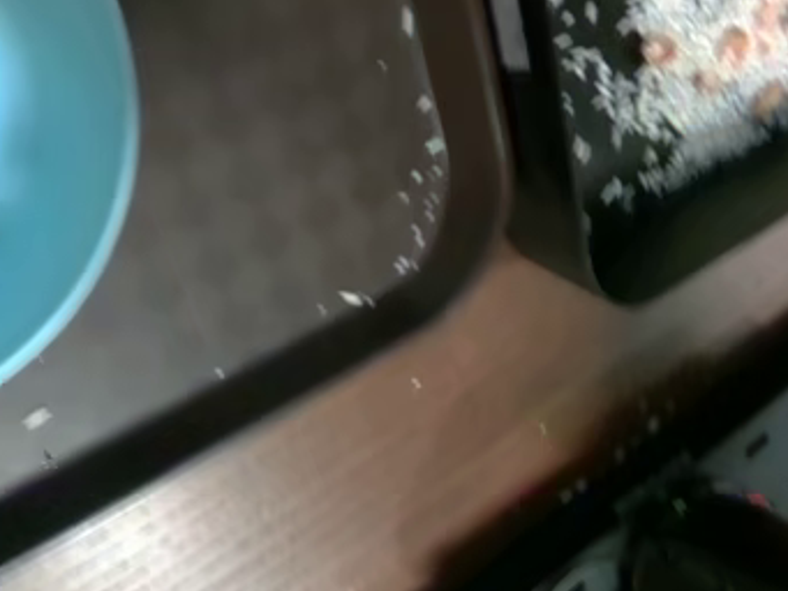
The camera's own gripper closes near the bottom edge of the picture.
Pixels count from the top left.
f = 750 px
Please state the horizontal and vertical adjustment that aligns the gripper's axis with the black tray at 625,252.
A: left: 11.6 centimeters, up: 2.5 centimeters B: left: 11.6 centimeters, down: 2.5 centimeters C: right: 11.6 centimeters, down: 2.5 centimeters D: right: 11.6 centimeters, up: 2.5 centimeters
C
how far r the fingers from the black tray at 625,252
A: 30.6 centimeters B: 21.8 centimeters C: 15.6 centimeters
B
